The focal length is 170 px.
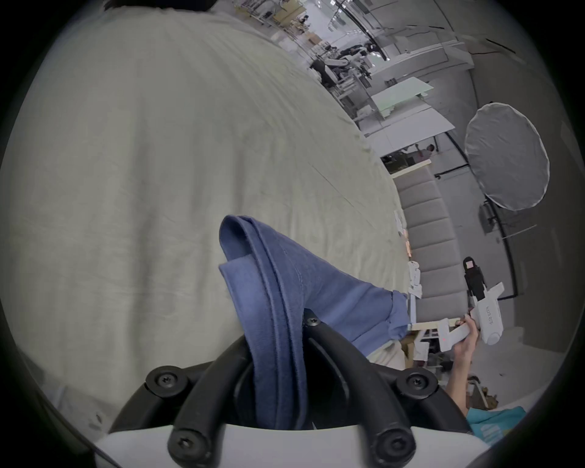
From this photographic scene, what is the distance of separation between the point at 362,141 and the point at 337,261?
83.3cm

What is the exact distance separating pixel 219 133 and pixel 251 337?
0.207m

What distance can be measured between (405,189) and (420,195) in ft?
0.451

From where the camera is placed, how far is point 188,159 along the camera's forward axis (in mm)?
139

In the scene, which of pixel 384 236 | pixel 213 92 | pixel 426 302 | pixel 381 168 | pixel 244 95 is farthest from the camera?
pixel 381 168

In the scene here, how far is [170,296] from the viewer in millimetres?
107

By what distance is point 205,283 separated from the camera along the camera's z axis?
5.14 inches

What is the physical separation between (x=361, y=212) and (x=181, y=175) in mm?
418

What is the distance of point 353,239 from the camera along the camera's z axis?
14.15 inches

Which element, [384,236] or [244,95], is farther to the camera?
[384,236]

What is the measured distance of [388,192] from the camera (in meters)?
0.931

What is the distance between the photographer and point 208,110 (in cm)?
16.4

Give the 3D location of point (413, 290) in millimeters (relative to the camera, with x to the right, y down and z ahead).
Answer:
(701, 324, 824)

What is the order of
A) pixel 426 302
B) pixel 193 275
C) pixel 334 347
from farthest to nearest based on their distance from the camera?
pixel 426 302, pixel 193 275, pixel 334 347

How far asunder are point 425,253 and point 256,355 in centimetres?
120.4

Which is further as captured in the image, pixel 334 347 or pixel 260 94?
pixel 260 94

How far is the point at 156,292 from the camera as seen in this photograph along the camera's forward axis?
10.0 cm

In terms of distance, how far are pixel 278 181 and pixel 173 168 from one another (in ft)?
0.439

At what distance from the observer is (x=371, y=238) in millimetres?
454

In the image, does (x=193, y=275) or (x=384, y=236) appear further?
(x=384, y=236)

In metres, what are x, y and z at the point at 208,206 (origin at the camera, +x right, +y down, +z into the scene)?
(-0.078, -0.027, 0.148)

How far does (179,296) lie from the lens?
11.2cm

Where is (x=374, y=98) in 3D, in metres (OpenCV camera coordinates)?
(1.964, -3.255, 3.004)
